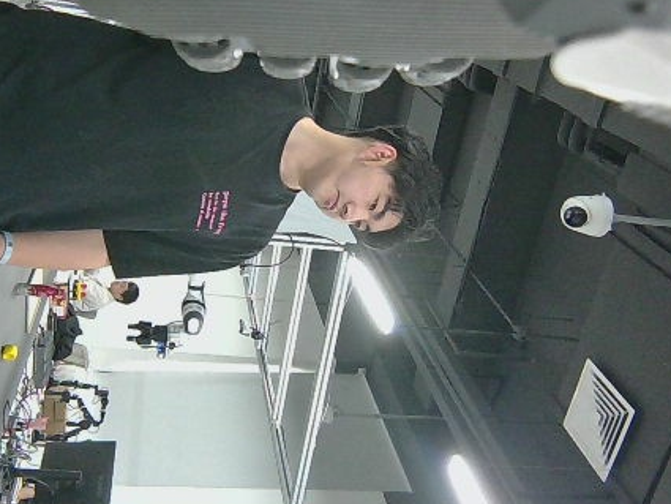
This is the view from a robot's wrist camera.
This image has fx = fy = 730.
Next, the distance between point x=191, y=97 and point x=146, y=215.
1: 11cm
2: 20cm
2
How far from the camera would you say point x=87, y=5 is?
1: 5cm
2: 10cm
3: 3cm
2
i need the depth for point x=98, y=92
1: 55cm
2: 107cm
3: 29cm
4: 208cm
2
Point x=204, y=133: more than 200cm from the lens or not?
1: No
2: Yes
1
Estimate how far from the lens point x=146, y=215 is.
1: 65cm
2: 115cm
2
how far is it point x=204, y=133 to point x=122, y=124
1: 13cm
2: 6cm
1
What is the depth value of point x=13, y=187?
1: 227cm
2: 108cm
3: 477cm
2
